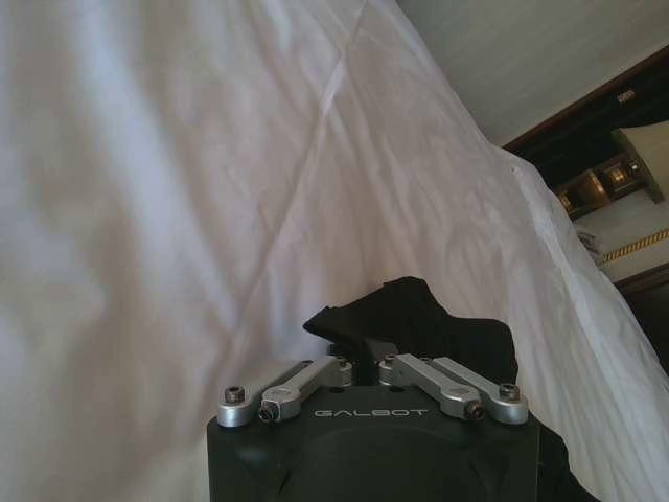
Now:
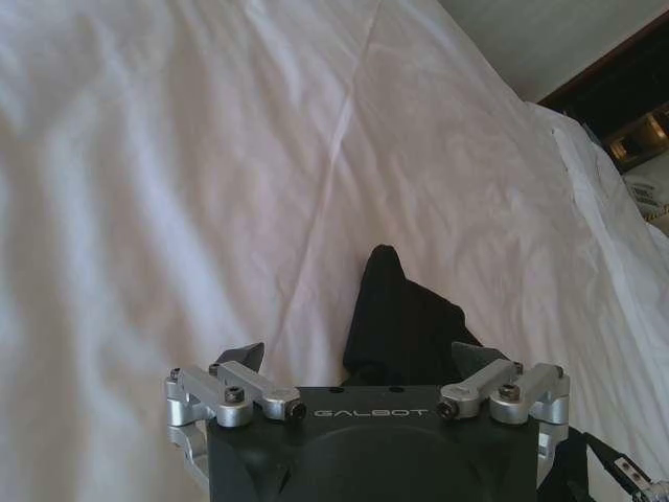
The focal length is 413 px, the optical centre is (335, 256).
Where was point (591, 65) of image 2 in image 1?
[536, 126]
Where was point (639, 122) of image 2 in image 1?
[581, 177]
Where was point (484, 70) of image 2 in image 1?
[455, 98]
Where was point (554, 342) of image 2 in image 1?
[540, 356]
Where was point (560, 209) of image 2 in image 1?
[529, 234]
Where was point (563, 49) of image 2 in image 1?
[513, 109]
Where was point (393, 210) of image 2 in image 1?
[385, 183]
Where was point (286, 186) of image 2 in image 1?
[274, 114]
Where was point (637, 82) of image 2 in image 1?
[575, 145]
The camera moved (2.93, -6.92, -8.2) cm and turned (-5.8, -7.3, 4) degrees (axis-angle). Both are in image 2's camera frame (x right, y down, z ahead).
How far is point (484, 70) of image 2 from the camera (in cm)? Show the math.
In image 1: (455, 98)
Lens distortion: small
With the camera's turn undone = (455, 98) rotated by (5.8, 7.3, -4) degrees = (508, 28)
Parallax in y = 28 - 70 = -42 px
Pixels from centre = 28 - 256 = -228 px
Depth = (focal length * move down - pixels from centre * move ahead) / parallax = (413 * (-6.92) - (-228) * (-8.2)) / (-42) = (-2857.96 - 1869.6) / (-42) = -4727.56 / (-42) = 112.6 cm
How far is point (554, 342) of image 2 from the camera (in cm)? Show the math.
In image 1: (540, 356)
Lens distortion: small
With the camera's turn undone = (540, 356) rotated by (5.8, 7.3, -4) degrees = (611, 301)
Parallax in x = 611 - 554 = 57 px
Pixels from centre = 611 - 335 = 276 px
Depth = (focal length * move right - pixels from centre * move ahead) / parallax = (413 * 2.93 - 276 * (-8.2)) / 57 = (1210.09 - (-2263.2)) / 57 = 3473.29 / 57 = 60.9 cm
